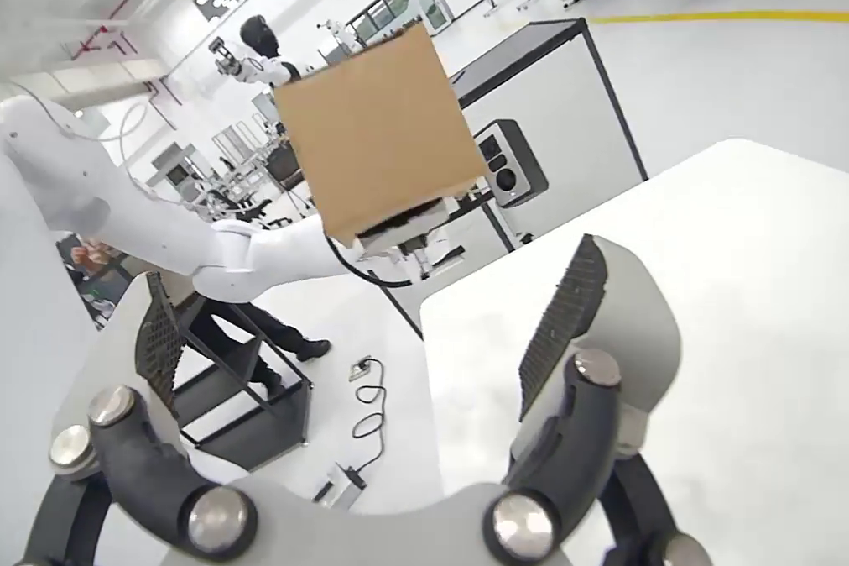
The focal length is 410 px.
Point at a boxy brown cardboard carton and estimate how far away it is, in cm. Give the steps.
Location: (382, 141)
Endpoints: (303, 171), (456, 100)
Span in pixels = sqrt((456 - 303)**2 + (171 - 100)**2) = 169 px
Physical span ~ 7.7 cm
Depth = focal length * physical span / span in pixels = 410 * 7.7 / 169 = 18.7 cm
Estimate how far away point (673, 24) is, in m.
2.868
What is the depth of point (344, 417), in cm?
178.8
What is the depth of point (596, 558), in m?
0.329
